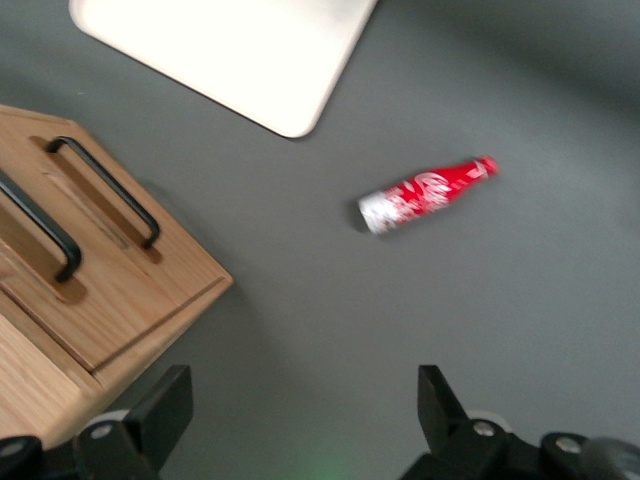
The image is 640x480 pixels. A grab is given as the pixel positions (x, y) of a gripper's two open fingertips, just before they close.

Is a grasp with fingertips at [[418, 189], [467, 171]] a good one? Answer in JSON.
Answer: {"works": false, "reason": "too_narrow"}

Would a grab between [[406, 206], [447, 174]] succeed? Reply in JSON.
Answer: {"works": false, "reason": "too_narrow"}

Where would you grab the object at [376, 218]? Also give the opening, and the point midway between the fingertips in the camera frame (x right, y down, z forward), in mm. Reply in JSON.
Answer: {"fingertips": [[417, 167], [435, 214]], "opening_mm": 72, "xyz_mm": [145, -70, 546]}

